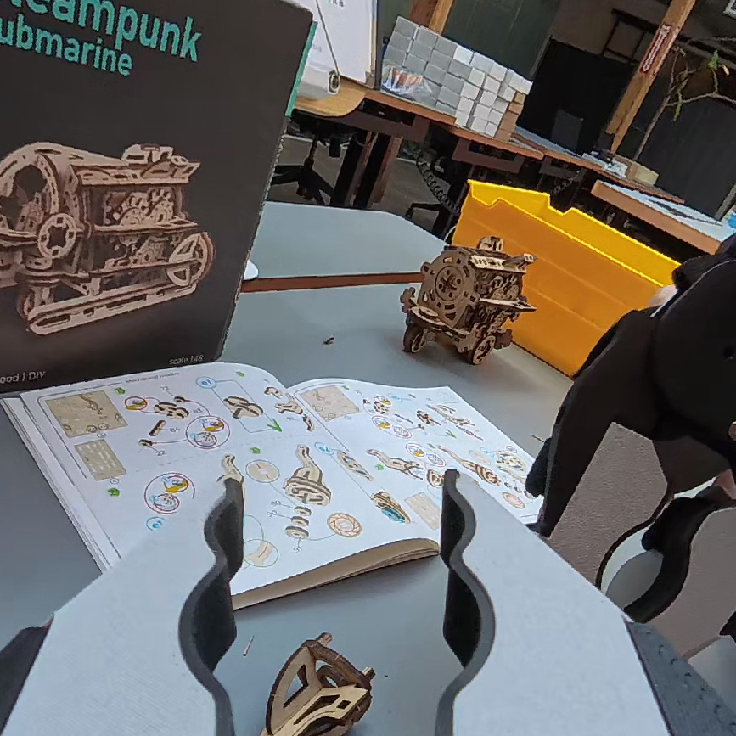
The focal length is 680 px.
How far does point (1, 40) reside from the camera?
243 mm

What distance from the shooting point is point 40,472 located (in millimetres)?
264

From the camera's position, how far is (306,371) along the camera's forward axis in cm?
44.2

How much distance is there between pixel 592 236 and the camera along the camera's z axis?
2.684 feet

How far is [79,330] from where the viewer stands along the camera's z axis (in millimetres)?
316

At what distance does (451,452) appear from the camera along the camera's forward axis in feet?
1.349

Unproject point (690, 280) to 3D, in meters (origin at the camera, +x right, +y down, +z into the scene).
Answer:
(0.095, -0.022, 0.221)

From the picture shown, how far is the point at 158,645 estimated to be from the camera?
82 mm

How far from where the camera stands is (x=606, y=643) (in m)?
0.084

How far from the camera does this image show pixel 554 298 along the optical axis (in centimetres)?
64.4
